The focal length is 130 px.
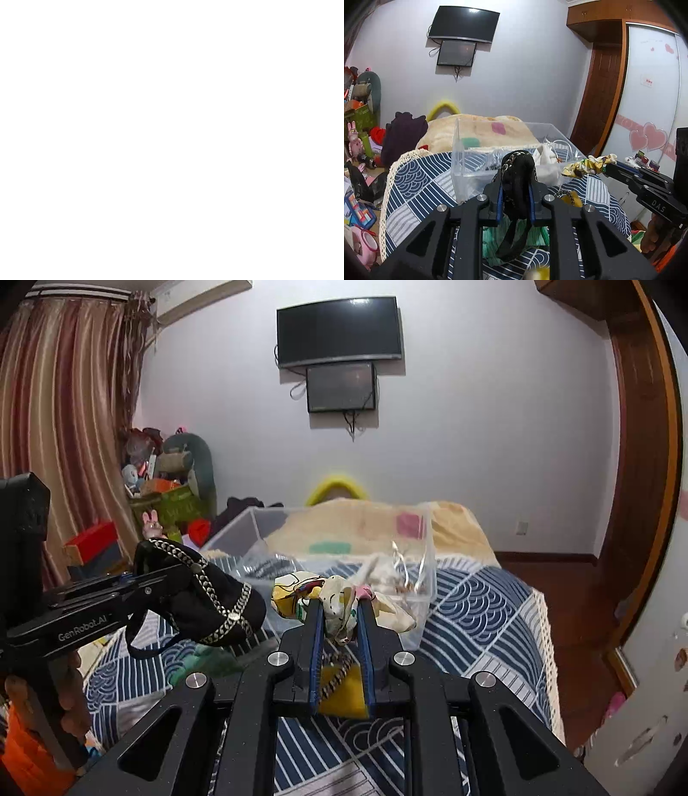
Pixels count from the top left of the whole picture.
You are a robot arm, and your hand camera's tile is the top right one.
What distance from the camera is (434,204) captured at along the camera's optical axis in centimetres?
16.9

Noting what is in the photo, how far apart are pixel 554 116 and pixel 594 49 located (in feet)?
5.06

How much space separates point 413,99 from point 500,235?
5.252 feet

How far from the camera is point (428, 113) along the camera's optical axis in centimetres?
127.9

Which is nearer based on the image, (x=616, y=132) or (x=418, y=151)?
(x=418, y=151)

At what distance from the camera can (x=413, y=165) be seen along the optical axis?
210 mm

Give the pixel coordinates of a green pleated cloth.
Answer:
[492, 237]

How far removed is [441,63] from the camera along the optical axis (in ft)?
3.42

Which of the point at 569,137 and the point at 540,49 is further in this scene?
the point at 569,137

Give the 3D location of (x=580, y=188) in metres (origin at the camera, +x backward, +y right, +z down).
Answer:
(-0.270, 0.153, 0.118)

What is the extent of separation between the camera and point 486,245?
0.13 meters

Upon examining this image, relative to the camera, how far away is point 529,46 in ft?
4.58

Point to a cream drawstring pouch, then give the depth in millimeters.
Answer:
[544, 155], 285 millimeters

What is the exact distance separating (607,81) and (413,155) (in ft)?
7.82

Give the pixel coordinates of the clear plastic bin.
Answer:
[463, 166]

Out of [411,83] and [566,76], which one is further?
[566,76]

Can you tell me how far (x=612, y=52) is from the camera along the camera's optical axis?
138.6cm

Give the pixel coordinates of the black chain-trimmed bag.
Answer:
[517, 172]

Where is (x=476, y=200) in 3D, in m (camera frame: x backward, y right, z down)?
(-0.075, -0.025, 0.039)

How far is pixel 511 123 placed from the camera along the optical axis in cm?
32.4

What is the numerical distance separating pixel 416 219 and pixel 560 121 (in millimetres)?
2352
